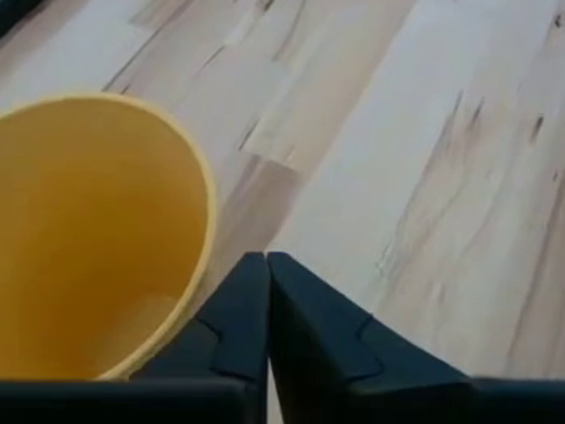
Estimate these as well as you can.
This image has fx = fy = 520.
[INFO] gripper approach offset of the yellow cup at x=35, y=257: 32 mm
